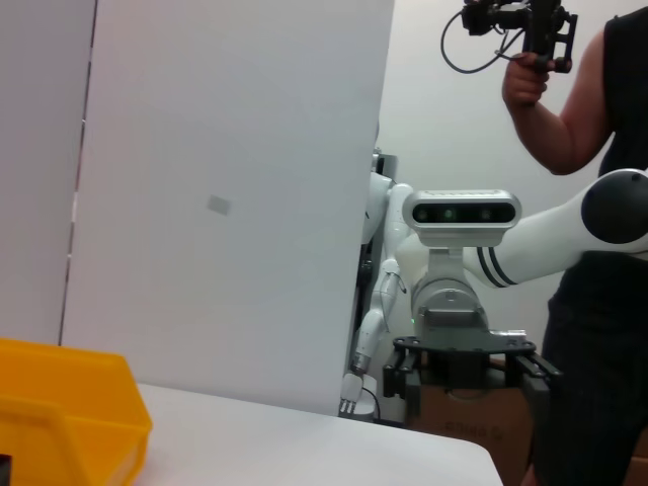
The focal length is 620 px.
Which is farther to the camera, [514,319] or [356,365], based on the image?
[514,319]

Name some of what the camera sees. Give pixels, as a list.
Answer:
- person (587, 132)

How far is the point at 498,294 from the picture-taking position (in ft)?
9.43

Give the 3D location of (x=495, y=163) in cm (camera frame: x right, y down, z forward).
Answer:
(80.3, -37.3, 279.2)

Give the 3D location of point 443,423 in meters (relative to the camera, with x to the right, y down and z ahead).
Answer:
(0.512, 0.719, 2.507)

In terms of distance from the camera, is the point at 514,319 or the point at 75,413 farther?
the point at 514,319

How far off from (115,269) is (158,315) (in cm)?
8.6

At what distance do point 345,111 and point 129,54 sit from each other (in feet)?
0.99

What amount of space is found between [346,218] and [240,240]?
0.488 ft

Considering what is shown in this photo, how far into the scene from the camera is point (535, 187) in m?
2.78

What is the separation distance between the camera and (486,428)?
2.49 metres

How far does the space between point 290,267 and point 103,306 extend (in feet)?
0.87

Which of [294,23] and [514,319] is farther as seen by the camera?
[514,319]

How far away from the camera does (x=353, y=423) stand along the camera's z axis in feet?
2.65

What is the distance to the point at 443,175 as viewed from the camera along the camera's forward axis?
2816mm

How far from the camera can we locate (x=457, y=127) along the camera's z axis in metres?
2.79

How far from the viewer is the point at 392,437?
77.5cm

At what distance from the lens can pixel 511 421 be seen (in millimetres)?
2486
